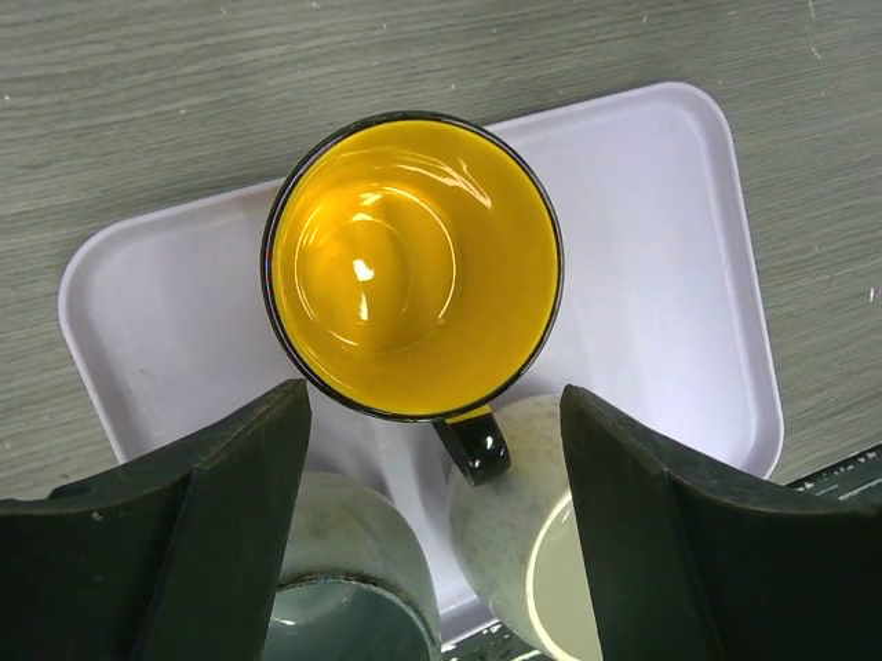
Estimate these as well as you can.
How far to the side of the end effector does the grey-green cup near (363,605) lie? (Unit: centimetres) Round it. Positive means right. -3
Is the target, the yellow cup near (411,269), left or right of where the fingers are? left
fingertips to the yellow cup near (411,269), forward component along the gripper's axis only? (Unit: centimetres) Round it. 8
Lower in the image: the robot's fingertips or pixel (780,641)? pixel (780,641)
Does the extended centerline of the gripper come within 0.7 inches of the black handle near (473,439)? no
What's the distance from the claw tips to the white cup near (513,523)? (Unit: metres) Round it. 0.06
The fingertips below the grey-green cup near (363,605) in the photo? no
